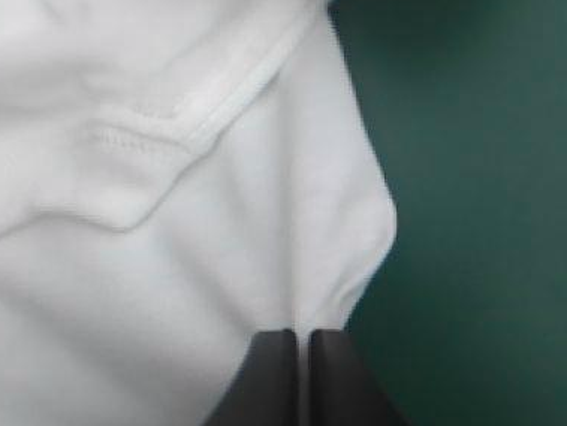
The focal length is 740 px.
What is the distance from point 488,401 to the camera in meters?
0.185

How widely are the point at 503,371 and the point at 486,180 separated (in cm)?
4.8

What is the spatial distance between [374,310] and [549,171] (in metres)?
0.056

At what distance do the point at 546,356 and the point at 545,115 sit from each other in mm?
60

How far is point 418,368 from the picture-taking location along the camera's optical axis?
0.188 meters

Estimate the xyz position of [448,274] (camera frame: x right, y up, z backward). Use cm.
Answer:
(4.2, -1.6, -18.8)

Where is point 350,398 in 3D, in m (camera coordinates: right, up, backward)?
(0.009, -0.024, -0.095)

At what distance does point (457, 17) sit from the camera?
18.9cm

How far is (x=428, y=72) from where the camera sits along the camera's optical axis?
19.0 centimetres

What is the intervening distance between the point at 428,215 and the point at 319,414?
10.1 cm

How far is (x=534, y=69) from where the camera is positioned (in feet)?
0.608

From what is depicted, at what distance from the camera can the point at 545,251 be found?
0.605ft

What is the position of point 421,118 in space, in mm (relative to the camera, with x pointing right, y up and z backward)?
(36, 24, -190)

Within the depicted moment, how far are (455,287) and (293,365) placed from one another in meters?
0.092

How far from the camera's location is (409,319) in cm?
18.9

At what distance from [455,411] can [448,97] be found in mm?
79

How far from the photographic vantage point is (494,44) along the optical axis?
0.187m

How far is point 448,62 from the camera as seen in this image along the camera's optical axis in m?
0.189
